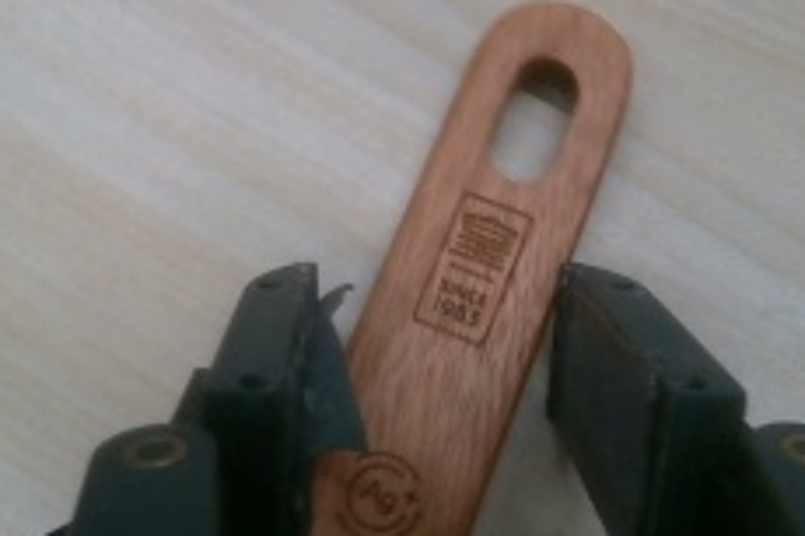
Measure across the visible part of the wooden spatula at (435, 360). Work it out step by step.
Physical size ≈ 2.6 cm
Edges: (354, 329), (521, 393)
Size in the image = √((521 - 354)² + (393 - 329)²) = 179 px
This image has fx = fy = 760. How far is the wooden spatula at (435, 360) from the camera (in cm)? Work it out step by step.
Distance = focal length · physical size / size in the image = 760 · 2.6 / 179 = 11.0 cm
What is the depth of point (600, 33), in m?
0.125
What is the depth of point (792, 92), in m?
0.125
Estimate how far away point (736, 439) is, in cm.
6.9
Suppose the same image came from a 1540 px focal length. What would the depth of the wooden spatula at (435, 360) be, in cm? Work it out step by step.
Distance = focal length · physical size / size in the image = 1540 · 2.6 / 179 = 22.4 cm
